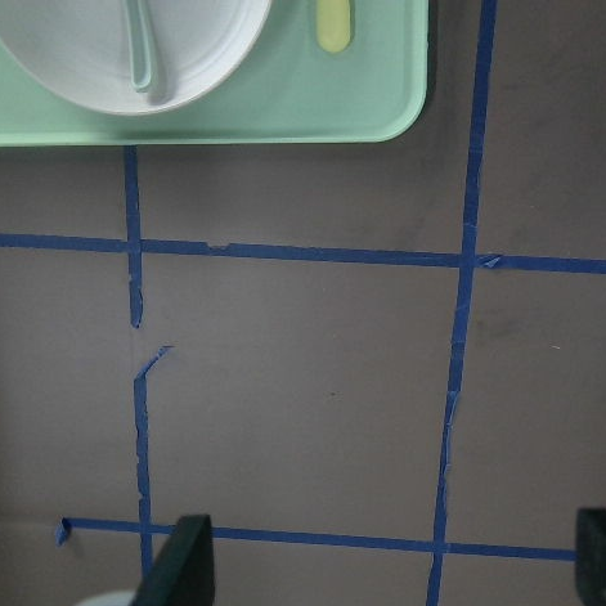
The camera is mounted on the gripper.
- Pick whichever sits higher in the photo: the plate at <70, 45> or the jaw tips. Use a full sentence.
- In the photo, the plate at <70, 45> appears higher than the jaw tips.
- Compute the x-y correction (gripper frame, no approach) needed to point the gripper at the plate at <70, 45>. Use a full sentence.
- Getting the TCP in line with the plate at <70, 45> takes 0.198 metres left and 0.209 metres up.
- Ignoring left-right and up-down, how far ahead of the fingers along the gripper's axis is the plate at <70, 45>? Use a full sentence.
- Counting only the direction the gripper points, the plate at <70, 45> is ahead of the jaw tips by 0.258 metres.
